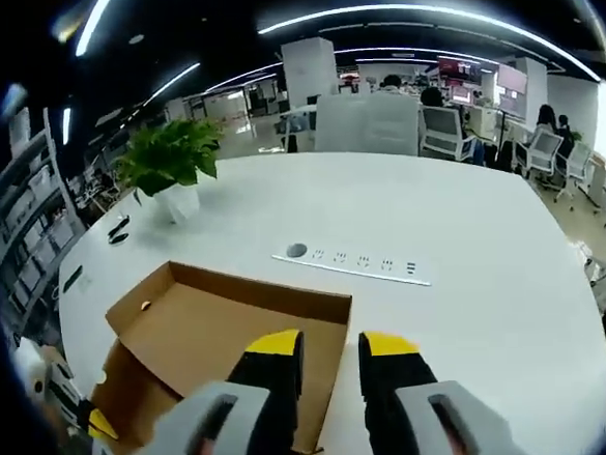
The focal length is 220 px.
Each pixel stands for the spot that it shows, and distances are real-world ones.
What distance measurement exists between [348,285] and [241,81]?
590.1 cm

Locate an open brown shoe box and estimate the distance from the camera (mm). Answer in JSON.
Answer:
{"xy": [224, 330], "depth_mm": 228}

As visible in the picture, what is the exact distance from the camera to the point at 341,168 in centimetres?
72.7

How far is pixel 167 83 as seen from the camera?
3611mm

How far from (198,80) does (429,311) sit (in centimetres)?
611.9

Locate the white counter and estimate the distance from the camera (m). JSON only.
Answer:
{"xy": [463, 251], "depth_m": 0.330}

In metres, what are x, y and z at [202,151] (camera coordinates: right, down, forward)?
(-0.299, -0.222, 0.567)

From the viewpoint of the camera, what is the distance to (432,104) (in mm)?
1678

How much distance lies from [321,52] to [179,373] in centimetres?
602.5

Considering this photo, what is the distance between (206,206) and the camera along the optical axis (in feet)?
2.23

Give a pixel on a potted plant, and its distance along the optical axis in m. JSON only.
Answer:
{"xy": [170, 164], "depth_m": 0.508}

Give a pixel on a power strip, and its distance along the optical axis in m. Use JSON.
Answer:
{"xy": [353, 263], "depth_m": 0.367}

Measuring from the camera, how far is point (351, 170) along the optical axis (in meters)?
0.69

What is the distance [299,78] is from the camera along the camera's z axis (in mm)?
4513

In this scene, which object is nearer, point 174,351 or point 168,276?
point 174,351

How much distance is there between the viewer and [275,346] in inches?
3.25

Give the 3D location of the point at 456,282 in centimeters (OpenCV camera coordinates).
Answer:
(24.8, 8.9, 28.3)

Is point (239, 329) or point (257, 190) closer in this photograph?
point (239, 329)

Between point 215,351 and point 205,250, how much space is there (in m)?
0.32

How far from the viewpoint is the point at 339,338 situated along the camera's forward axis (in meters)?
0.21

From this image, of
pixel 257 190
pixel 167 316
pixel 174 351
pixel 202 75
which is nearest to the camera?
pixel 174 351
